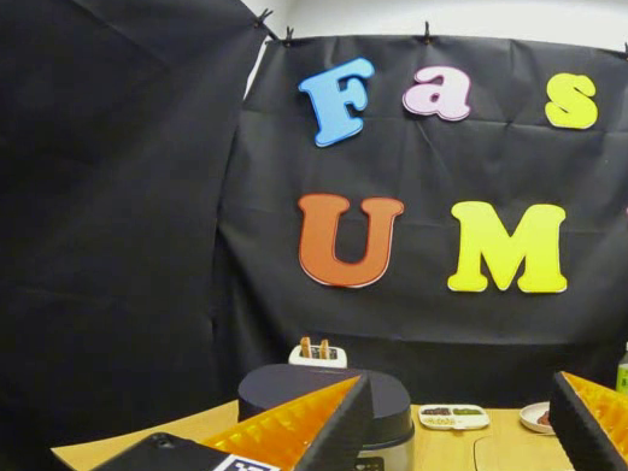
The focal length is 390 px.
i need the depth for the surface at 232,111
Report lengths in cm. 120.3 cm
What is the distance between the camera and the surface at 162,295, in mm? 1021 mm
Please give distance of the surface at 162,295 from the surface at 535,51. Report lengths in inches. 56.8 in
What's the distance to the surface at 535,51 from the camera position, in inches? 38.8 in
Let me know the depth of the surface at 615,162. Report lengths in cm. 82.9 cm
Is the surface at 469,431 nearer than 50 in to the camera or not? yes
